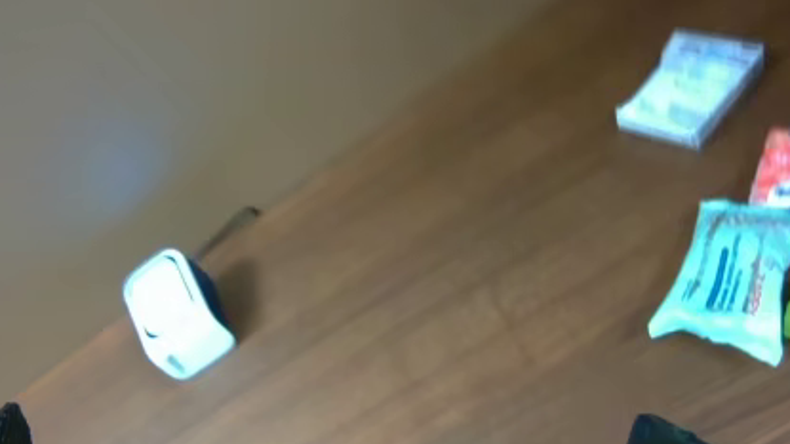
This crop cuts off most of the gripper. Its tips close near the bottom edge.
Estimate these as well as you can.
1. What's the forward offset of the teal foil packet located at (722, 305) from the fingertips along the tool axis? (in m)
0.296
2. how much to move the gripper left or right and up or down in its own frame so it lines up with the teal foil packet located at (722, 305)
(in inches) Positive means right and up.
(10.9, -6.5)
